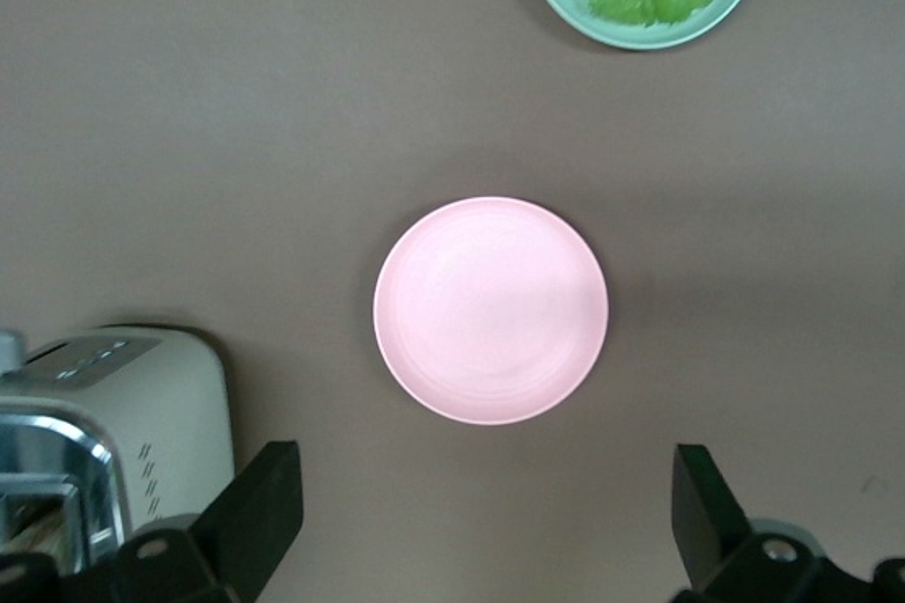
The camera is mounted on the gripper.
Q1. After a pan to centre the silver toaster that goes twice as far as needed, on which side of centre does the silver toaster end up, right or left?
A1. right

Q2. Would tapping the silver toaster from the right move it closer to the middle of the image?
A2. no

